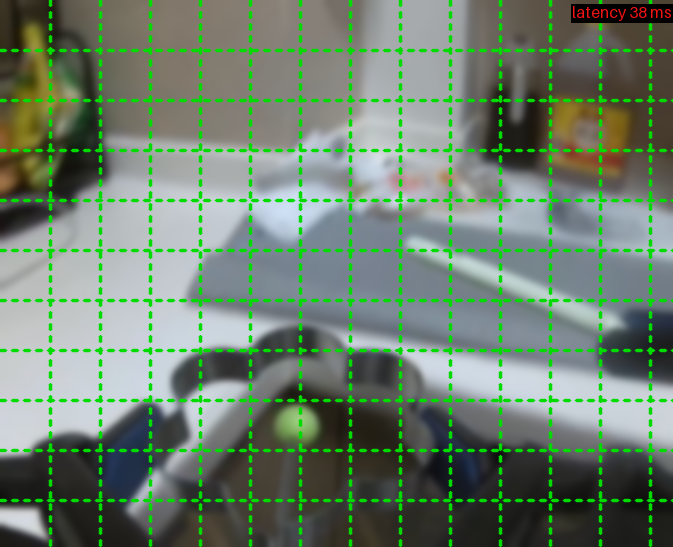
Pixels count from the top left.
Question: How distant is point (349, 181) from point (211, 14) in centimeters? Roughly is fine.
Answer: 25 centimetres.

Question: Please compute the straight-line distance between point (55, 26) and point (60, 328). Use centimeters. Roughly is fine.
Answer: 45 centimetres.

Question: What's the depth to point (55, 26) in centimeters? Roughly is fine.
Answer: 56 centimetres.

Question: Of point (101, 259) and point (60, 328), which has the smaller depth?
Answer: Point (60, 328).

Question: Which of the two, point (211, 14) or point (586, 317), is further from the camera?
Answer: Point (211, 14).

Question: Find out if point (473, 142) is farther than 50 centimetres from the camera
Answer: Yes.

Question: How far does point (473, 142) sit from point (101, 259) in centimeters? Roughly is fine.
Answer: 56 centimetres.

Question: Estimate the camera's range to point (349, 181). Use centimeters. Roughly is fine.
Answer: 57 centimetres.

